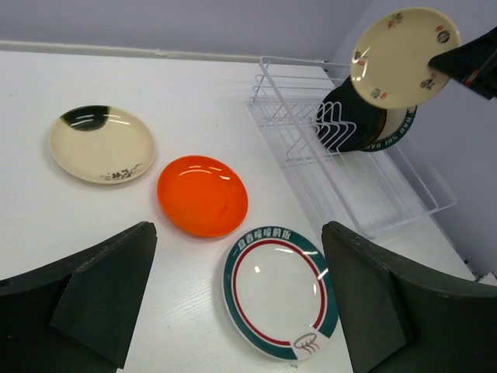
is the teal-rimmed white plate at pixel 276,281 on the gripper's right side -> yes
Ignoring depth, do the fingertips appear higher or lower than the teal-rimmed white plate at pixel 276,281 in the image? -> In the image, the fingertips appear higher than the teal-rimmed white plate at pixel 276,281.
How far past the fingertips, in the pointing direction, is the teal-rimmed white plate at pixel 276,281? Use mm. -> The teal-rimmed white plate at pixel 276,281: 107mm.
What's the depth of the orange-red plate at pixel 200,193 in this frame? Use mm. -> Roughly 495mm from the viewpoint.
